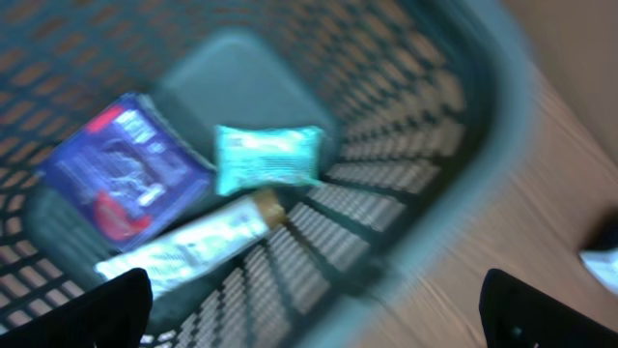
<question>With x increasing rightward in the image, would sorting the list [the purple packet seen at (123, 169), the teal packet seen at (266, 158)] by descending x leave it unchanged?</question>
<answer>no</answer>
<question>Suppose the purple packet seen at (123, 169) gets bumped rightward in the photo. Does that move it toward the centre?</question>
<answer>yes</answer>
